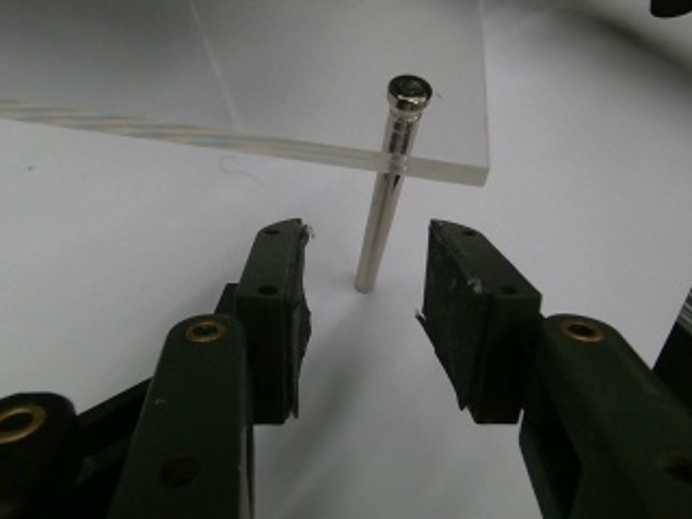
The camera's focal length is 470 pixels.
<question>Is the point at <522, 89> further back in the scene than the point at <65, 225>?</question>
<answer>Yep.</answer>
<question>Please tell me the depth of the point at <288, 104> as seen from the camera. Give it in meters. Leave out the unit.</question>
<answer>0.176</answer>
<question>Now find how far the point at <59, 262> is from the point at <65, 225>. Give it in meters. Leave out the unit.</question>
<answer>0.012</answer>
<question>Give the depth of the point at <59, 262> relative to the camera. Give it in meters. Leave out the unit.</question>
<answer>0.122</answer>
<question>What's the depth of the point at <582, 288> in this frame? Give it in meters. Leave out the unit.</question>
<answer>0.165</answer>
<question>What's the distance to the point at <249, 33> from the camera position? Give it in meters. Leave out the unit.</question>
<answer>0.193</answer>
